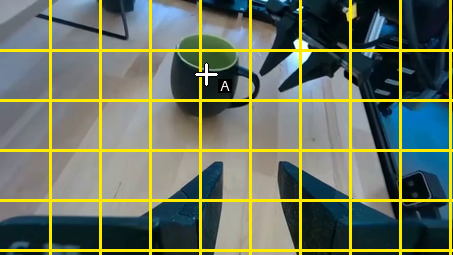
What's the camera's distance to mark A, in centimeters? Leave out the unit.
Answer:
29.2
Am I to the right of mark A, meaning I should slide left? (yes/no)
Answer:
Yes
